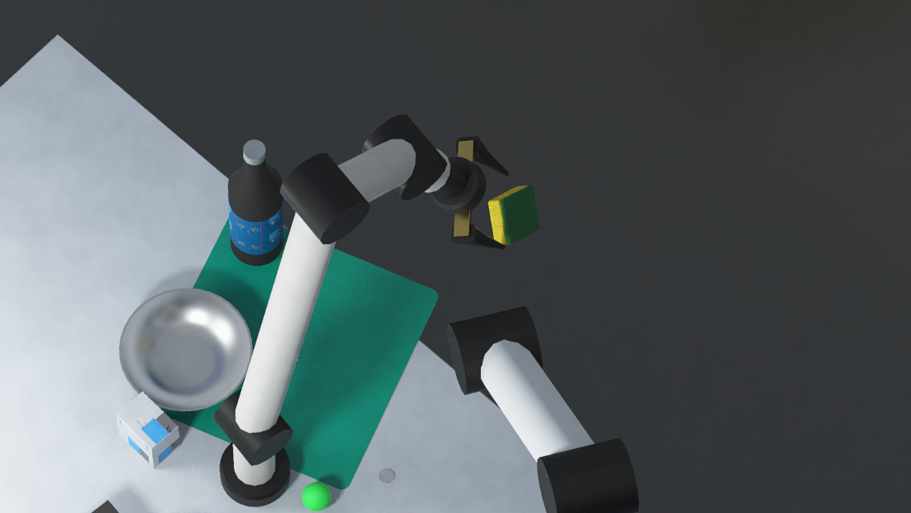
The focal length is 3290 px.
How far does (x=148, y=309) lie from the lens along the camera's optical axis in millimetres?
4610

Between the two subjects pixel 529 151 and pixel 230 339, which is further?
pixel 529 151

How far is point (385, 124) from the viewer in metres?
4.111

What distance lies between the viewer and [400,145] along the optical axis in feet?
13.388

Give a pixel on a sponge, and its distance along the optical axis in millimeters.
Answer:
(514, 214), 4372 millimeters

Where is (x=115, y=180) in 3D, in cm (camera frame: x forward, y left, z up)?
(472.7, 48.9, 10.9)

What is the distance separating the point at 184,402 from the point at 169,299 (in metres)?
0.152

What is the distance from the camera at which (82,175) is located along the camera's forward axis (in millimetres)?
4728

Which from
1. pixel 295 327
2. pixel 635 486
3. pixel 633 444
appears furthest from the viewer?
pixel 633 444

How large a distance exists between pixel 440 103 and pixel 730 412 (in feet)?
2.421

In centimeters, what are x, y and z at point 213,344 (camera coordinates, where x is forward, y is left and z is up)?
(462.5, 34.1, -12.4)

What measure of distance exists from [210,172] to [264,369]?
61.1cm

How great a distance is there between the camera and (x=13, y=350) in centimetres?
461.3

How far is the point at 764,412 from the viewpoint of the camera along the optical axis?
5.434m

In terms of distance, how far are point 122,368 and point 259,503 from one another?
270 millimetres

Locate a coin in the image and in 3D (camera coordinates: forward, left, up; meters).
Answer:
(386, 476), at (4.559, 0.096, -0.305)

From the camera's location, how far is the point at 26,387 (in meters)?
4.592

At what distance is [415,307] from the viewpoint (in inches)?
183.72

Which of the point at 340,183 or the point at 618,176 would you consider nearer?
the point at 340,183
